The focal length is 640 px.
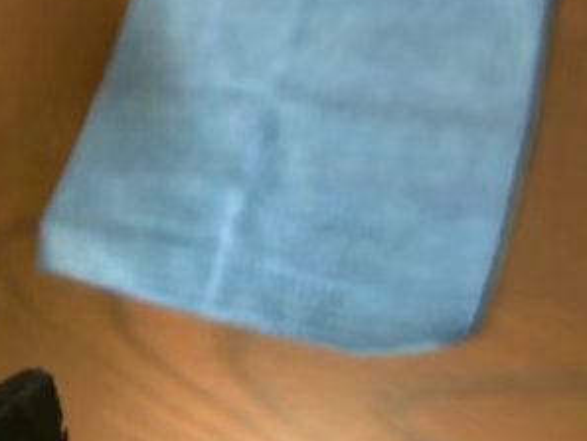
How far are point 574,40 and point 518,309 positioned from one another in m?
0.142

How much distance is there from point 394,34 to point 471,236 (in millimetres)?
128

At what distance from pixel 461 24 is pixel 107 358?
0.285m

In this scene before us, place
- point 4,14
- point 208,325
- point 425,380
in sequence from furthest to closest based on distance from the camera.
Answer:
point 4,14 > point 208,325 > point 425,380

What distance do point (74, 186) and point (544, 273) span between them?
308mm

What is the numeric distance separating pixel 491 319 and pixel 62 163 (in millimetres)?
308

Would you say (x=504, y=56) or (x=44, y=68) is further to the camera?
(x=44, y=68)

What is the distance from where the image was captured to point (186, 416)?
367 mm

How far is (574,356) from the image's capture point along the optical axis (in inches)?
11.21

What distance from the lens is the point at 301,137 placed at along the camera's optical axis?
373 mm

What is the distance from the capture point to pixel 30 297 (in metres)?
0.439

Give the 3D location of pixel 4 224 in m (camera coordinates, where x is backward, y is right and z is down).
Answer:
(-0.466, -0.200, 0.002)

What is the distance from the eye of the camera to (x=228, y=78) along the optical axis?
408 millimetres

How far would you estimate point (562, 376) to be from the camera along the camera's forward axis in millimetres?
285

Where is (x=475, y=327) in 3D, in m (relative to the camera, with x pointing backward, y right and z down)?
(-0.307, 0.088, 0.052)

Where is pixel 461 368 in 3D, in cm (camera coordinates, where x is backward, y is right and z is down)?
(-30.6, 8.1, 7.1)

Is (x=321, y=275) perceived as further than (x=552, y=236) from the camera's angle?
Yes

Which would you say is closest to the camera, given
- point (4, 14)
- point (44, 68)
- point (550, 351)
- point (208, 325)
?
point (550, 351)

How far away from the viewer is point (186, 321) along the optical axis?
38.1 centimetres

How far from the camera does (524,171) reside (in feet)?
1.028

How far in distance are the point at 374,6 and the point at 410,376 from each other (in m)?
0.212

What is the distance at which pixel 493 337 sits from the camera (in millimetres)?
303

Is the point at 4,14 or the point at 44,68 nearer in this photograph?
the point at 44,68
